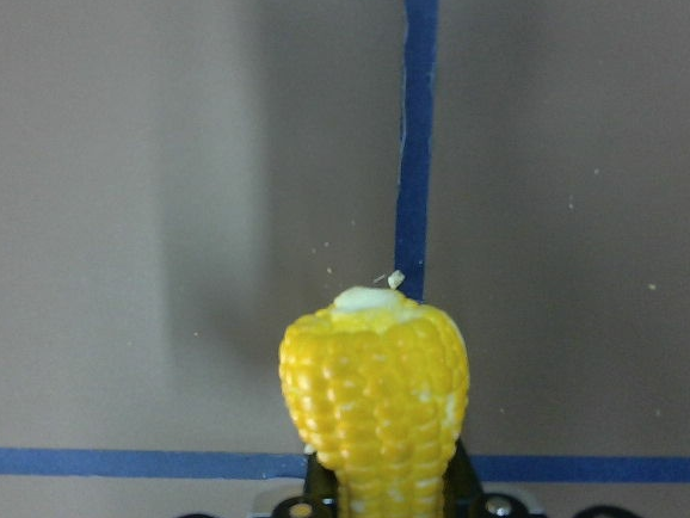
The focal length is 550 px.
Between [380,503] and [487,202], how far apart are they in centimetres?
9.7

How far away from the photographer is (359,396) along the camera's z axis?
0.430 ft

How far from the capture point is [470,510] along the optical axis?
115mm

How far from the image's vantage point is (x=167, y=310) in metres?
0.182

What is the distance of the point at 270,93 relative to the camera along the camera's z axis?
172mm

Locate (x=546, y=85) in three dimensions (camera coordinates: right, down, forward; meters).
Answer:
(0.063, -0.054, 0.174)

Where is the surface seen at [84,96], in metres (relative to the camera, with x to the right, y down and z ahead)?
(-0.081, -0.050, 0.170)

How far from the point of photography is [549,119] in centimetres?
17.5

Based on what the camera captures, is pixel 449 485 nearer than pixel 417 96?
Yes

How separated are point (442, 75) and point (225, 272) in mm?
93

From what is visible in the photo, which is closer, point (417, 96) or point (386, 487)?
point (386, 487)

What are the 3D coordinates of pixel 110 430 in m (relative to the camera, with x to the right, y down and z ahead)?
(-0.080, 0.058, 0.187)

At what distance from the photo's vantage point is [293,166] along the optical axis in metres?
0.176

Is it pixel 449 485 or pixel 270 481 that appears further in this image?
pixel 270 481

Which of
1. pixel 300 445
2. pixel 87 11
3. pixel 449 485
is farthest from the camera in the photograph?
pixel 300 445

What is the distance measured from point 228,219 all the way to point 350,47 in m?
0.065

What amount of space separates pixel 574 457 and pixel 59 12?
22.1cm

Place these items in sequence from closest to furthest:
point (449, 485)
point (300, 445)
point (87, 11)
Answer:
point (449, 485), point (87, 11), point (300, 445)

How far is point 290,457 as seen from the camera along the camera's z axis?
19.1 centimetres

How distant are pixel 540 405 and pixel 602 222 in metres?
0.065

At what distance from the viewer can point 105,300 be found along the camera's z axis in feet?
0.592

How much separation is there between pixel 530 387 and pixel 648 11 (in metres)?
0.125

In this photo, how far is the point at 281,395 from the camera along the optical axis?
0.187 metres
